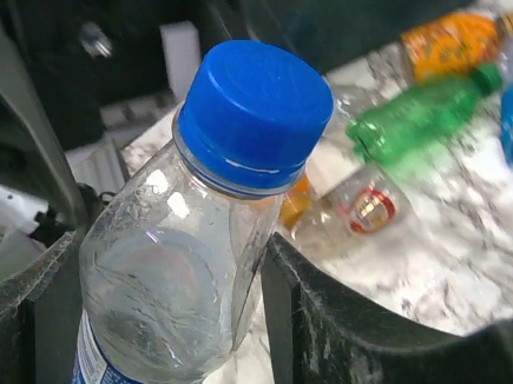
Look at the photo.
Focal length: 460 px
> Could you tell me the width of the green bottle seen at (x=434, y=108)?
5.9 centimetres, roughly.
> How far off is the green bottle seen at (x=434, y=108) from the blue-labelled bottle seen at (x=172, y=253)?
Around 42.6 centimetres, point to point.
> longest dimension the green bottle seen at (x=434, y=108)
15.7 centimetres or so.
